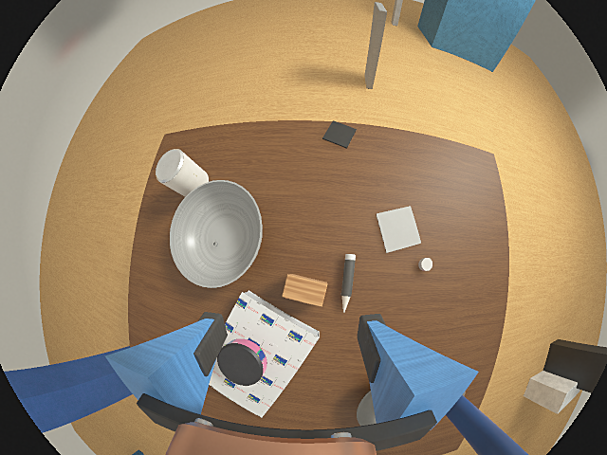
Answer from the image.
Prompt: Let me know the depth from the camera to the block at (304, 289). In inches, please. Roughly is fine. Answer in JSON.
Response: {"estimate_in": 12}

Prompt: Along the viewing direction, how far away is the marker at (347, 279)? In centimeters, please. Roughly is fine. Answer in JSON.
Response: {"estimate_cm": 34}

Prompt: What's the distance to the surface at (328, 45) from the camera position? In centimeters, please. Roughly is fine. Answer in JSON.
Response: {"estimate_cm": 131}

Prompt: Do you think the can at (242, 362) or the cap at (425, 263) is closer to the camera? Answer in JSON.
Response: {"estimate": "can"}

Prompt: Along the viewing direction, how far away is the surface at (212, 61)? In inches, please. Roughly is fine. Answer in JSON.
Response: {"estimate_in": 56}

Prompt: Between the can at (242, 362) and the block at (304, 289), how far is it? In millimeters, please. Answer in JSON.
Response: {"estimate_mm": 166}

